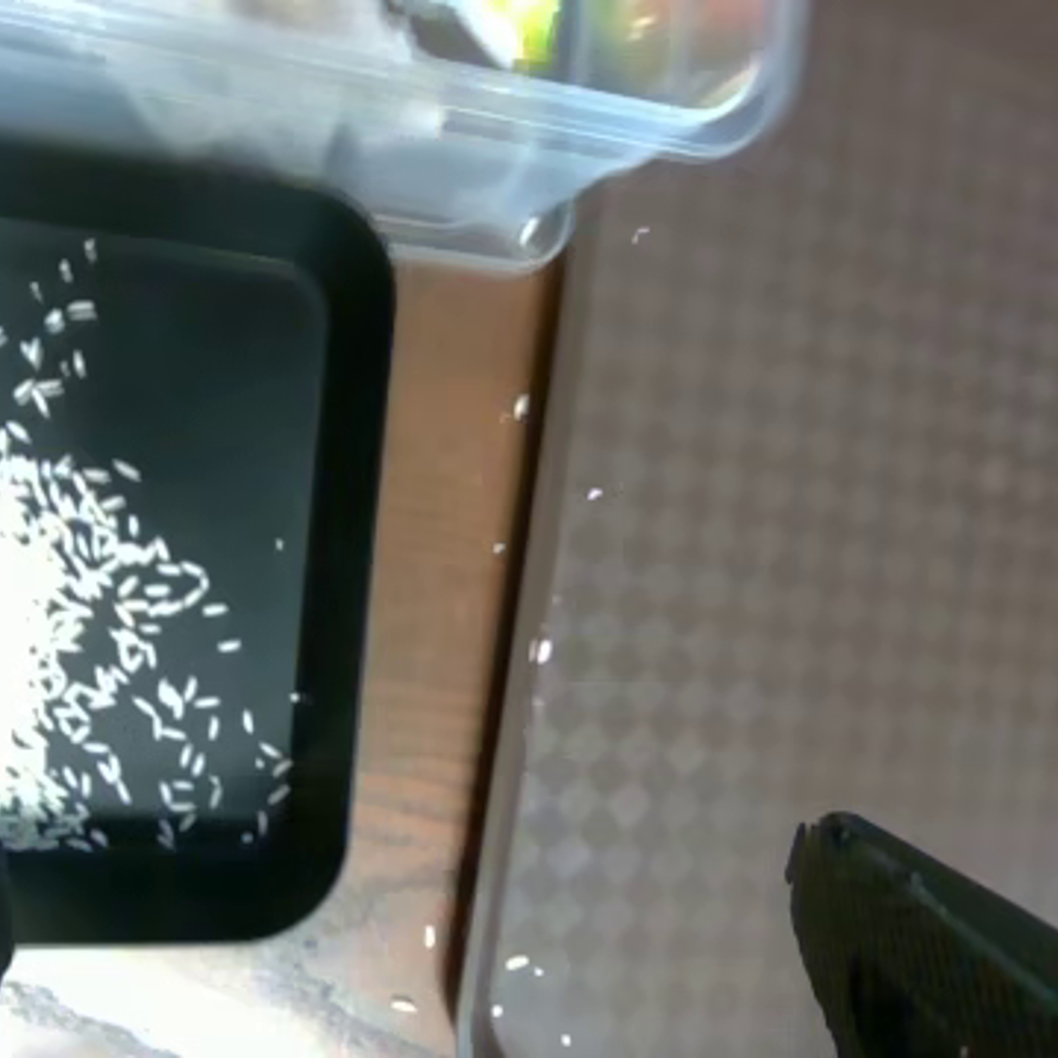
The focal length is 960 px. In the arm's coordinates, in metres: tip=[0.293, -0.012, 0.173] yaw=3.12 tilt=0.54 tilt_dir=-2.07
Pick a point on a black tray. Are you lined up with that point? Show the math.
Black tray: pixel (248, 274)
Spot straight below the gripper: (220, 660)
Offset right in the image ≈ 0.005 m
Offset up in the image ≈ 0.106 m
Image right, in the arm's axes = (cos(yaw), sin(yaw)) = (cos(3.12), sin(3.12)) = (-1.000, 0.022)
Image up, in the arm's axes = (-sin(yaw), cos(yaw)) = (-0.022, -1.000)
Move = offset right · image right + offset up · image up = 0.005 · (-1.000, 0.022) + 0.106 · (-0.022, -1.000) = (-0.007, -0.106) m
Target = tip + move = (0.293, -0.012) + (-0.007, -0.106) = (0.286, -0.118) m
Length of the move = √((-0.007)² + (-0.106)²) = 0.106 m
Lined up (within 0.02 m)? 0.106 ≥ 0.02, so no
